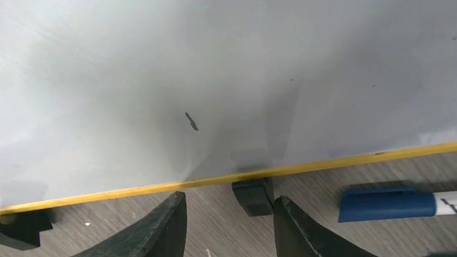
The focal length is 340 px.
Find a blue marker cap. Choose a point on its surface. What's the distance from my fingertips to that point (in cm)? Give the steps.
Where the fingertips would meet: at (228, 203), depth: about 14.9 cm
Blue marker cap: at (390, 203), depth: about 15.1 cm
Ahead = object depth - fingertip depth = 15.1 - 14.9 = 0.2 cm
Right of the fingertips: about 7.3 cm
Down from the fingertips: about 0.0 cm
Distance = sqrt(ahead^2 + right^2 + down^2) = sqrt(0.2^2 + 7.3^2 + 0.0^2) = 7.3 cm
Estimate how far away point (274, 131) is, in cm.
15.5
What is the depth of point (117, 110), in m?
0.168
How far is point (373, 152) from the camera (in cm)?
15.1
